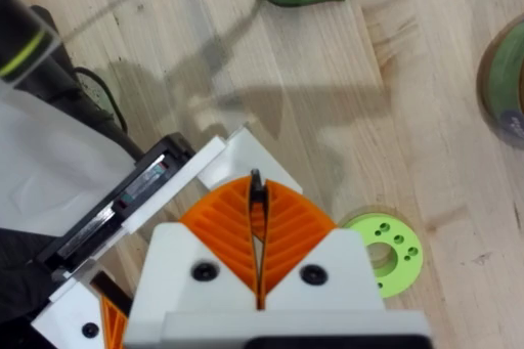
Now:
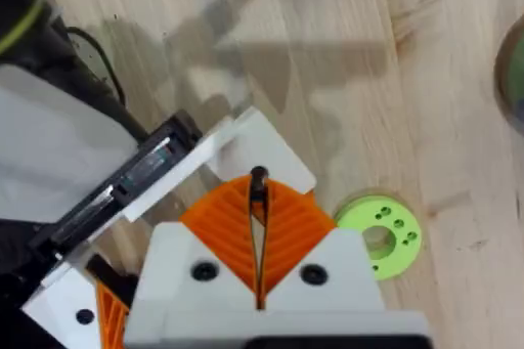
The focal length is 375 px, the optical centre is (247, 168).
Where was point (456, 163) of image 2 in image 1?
[450, 177]
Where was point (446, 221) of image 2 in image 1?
[447, 235]
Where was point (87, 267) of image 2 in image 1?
[92, 282]
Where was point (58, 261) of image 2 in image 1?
[66, 279]
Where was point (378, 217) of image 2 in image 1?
[377, 233]
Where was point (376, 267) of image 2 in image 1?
[380, 285]
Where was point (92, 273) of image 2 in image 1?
[97, 288]
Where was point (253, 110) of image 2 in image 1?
[242, 128]
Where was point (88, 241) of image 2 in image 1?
[93, 258]
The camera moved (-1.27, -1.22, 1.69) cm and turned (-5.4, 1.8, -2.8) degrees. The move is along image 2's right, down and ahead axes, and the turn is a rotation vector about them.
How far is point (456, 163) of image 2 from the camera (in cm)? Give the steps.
Match in image 1: (450, 177)
Lens distortion: small
With the camera's turn undone = (450, 177) rotated by (5.4, -1.8, 2.8) degrees = (435, 151)
Shift in x = 435 - 456 = -21 px
Pixels from centre = 435 - 247 = 188 px
Depth = (focal length * move right - pixels from centre * move ahead) / shift = (375 * (-1.27) - 188 * 1.69) / (-21) = (-476.25 - 317.72) / (-21) = -793.97 / (-21) = 37.8 cm
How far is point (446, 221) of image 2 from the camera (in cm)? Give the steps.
Match in image 1: (447, 235)
Lens distortion: small
With the camera's turn undone = (447, 235) rotated by (5.4, -1.8, 2.8) degrees = (427, 207)
Shift in x = 427 - 446 = -19 px
Pixels from centre = 427 - 247 = 180 px
Depth = (focal length * move right - pixels from centre * move ahead) / shift = (375 * (-1.27) - 180 * 1.69) / (-19) = (-476.25 - 304.2) / (-19) = -780.45 / (-19) = 41.1 cm
